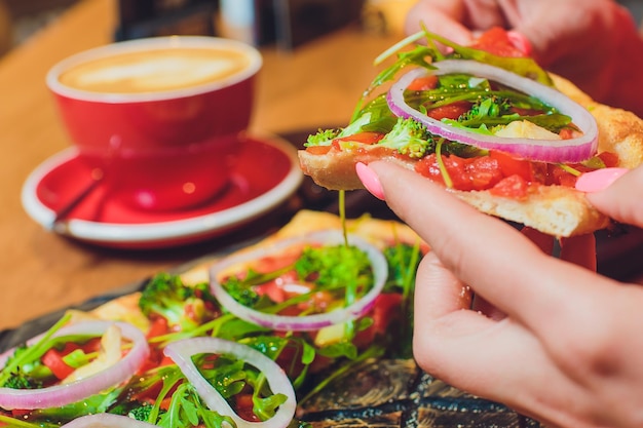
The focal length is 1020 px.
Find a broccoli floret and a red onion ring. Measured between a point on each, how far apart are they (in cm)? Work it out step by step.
Broccoli floret: pixel (335, 266), depth ≈ 42.3 cm
Red onion ring: pixel (493, 142), depth ≈ 32.9 cm
Offset in the image plane ≈ 6.7 cm
Depth offset = 42.3 - 32.9 = 9.4 cm
Total distance = √(offset in the image plane² + depth offset²) = √(6.7² + 9.4²) = 11.5 cm
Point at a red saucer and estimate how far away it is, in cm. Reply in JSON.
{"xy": [162, 229], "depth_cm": 47.8}
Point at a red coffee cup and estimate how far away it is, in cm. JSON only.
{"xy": [159, 114], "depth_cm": 48.7}
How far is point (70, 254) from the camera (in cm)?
50.7
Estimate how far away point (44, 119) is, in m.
0.681
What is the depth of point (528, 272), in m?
0.293
